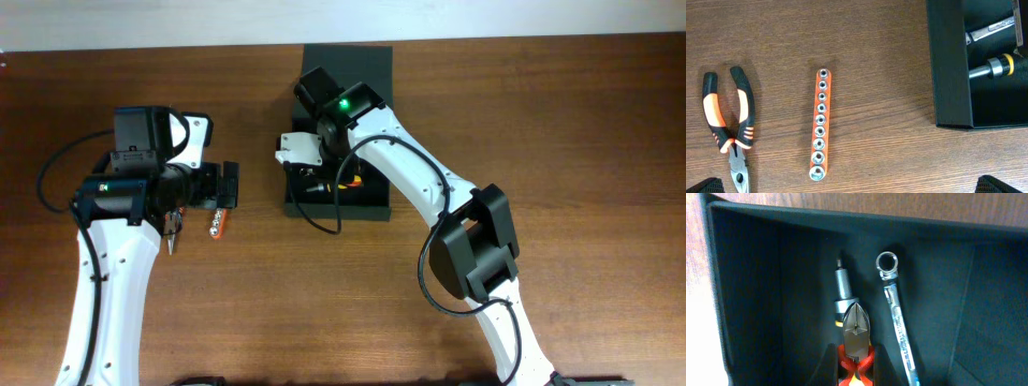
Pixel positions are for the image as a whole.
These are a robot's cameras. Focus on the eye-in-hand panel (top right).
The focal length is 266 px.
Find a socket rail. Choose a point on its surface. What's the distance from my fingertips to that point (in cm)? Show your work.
Where the fingertips would meet: at (848, 191), depth ≈ 9.5 cm
Socket rail: at (821, 126), depth ≈ 28.5 cm
Forward = object depth - fingertip depth = 28.5 - 9.5 = 19.0 cm
Right of the fingertips ≈ -3.2 cm
Down from the fingertips ≈ -0.2 cm
Straight-line distance = √(forward² + right² + down²) = √(19.0² + (-3.2)² + (-0.2)²) = 19.3 cm
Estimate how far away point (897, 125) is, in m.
0.30
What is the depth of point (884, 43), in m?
0.31
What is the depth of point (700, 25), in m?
0.31
